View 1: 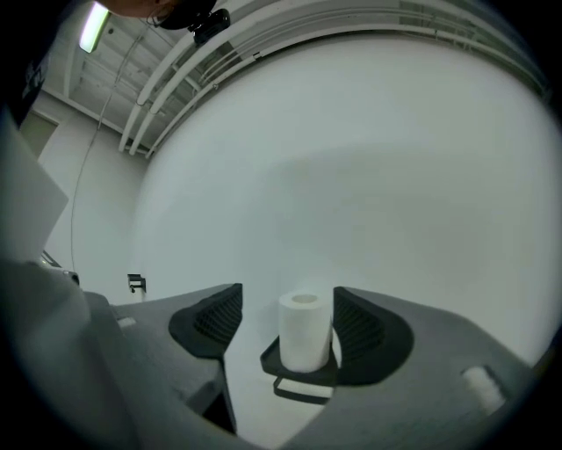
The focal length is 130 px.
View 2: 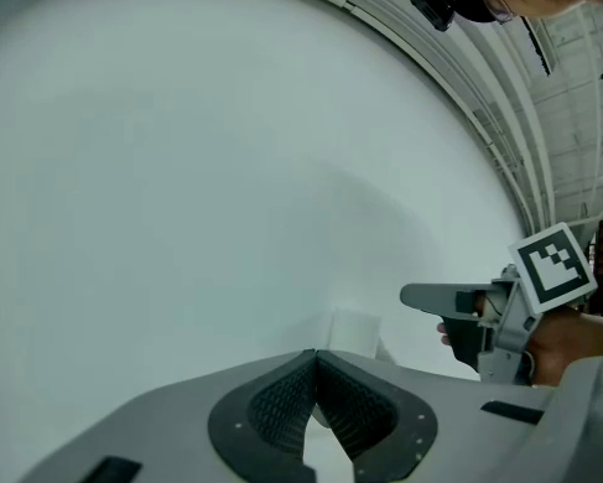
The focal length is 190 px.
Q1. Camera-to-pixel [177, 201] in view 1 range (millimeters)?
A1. 493

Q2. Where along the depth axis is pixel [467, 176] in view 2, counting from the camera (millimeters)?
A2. 654

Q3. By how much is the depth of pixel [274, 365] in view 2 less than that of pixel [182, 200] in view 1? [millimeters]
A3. 391

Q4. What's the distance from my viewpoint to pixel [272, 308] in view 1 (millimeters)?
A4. 238

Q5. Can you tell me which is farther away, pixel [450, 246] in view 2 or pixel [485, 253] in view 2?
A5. pixel [485, 253] in view 2

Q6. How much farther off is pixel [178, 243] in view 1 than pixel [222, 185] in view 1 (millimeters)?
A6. 56

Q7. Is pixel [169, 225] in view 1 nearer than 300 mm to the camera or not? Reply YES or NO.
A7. NO.

